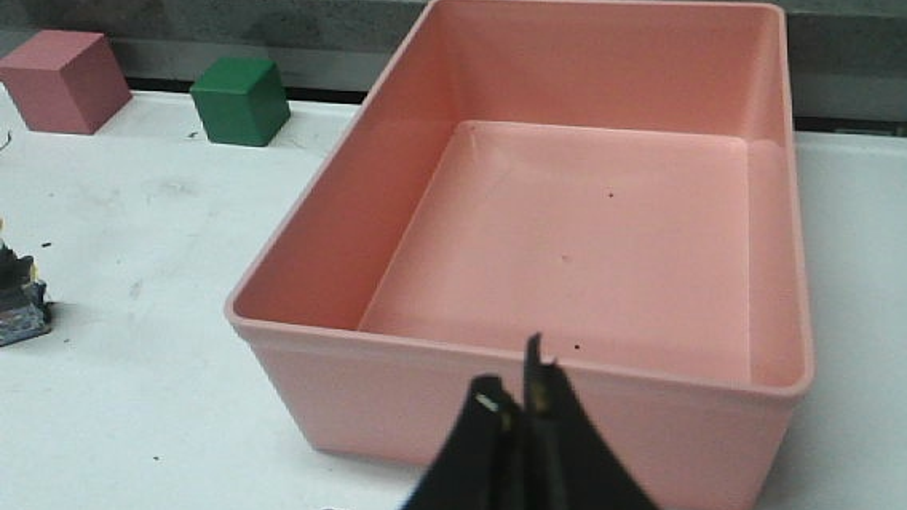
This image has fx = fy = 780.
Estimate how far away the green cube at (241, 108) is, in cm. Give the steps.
True size: about 7.1 cm
Opposite edges: (228, 58), (251, 144)
Apparent size = sqrt((251 - 228)^2 + (144 - 58)^2) = 89 px
Distance = focal length * true size / apparent size = 780 * 7.1 / 89 = 62.2 cm
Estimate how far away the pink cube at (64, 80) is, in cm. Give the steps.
True size: about 9.4 cm
Opposite edges: (38, 33), (94, 131)
Apparent size = sqrt((94 - 38)^2 + (131 - 33)^2) = 113 px
Distance = focal length * true size / apparent size = 780 * 9.4 / 113 = 64.9 cm
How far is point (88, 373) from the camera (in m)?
0.448
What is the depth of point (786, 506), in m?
0.359
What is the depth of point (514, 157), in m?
0.575
